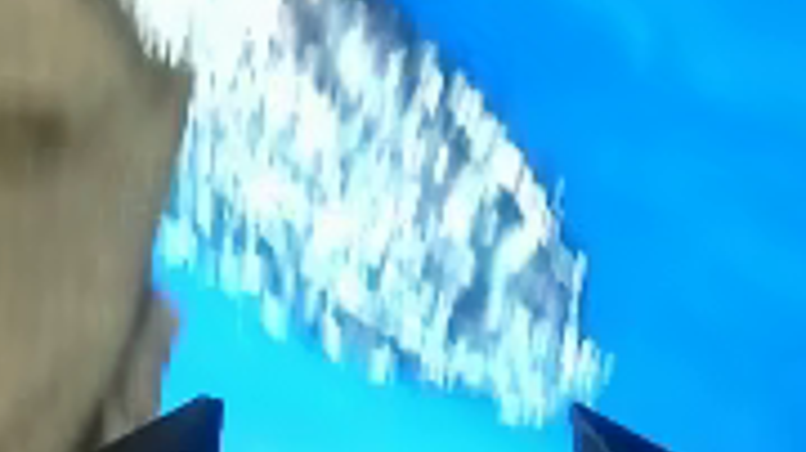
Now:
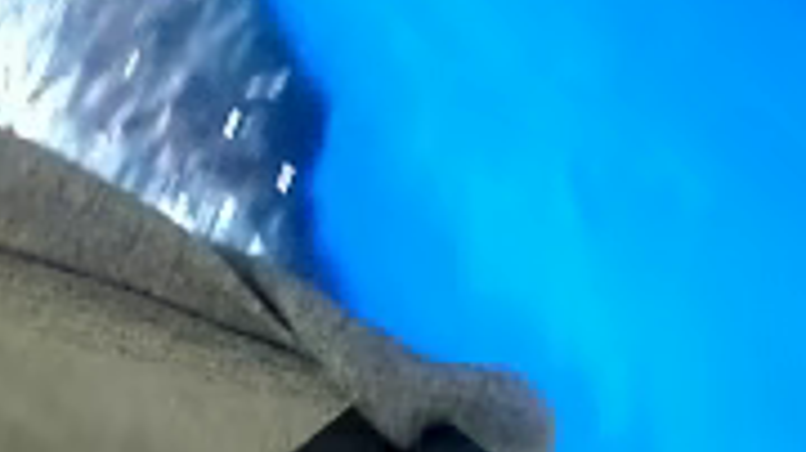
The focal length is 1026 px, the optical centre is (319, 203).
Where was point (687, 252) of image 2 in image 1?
out of view
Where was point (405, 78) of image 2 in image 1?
out of view
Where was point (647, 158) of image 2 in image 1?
out of view
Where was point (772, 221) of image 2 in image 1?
out of view
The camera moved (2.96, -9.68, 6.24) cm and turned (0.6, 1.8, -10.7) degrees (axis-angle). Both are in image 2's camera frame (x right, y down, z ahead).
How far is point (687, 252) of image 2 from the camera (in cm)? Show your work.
Same point in image 1: out of view, so can't triangulate
Estimated depth ≈ 32.9 cm
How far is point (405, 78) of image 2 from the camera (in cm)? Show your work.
Same point in image 1: out of view, so can't triangulate
Estimated depth ≈ 32.3 cm
